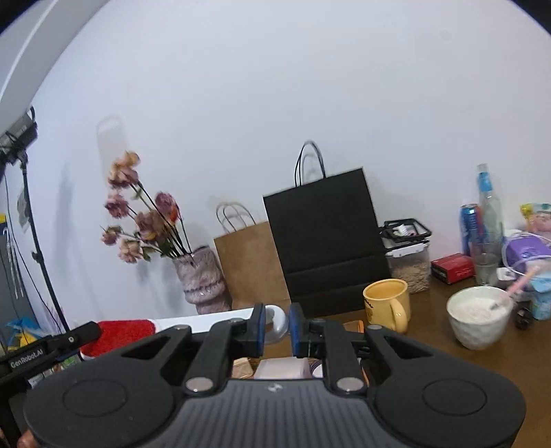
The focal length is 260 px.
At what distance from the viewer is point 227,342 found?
0.08 meters

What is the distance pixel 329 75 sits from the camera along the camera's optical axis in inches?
22.77

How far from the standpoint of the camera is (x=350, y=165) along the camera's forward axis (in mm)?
633

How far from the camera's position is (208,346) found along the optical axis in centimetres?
7.7

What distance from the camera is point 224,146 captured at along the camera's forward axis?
719mm

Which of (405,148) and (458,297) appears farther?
(405,148)

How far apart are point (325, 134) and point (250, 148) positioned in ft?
0.71

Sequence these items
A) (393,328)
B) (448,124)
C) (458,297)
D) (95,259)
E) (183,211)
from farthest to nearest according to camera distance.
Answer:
(95,259) → (183,211) → (448,124) → (393,328) → (458,297)

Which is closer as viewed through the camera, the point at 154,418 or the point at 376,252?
the point at 154,418

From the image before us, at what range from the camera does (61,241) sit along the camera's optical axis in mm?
1143

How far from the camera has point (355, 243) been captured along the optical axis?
571 mm

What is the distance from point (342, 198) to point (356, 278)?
19.1 centimetres

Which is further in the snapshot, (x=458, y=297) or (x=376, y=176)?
(x=376, y=176)

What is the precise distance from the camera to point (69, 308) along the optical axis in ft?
4.25

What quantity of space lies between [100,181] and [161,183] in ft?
1.33

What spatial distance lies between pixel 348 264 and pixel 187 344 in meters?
0.54

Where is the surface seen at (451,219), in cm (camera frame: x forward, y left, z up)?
(58.3, -47.9, 8.3)

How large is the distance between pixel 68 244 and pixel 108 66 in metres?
0.99

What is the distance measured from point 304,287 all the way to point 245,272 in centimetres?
18.7

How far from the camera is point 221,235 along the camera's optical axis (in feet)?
2.51

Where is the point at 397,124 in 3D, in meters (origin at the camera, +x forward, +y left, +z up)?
(0.565, -0.318, 0.328)

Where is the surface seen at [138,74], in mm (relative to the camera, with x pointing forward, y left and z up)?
(740, 552, 698)

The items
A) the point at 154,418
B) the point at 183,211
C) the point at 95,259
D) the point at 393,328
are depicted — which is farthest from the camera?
the point at 95,259
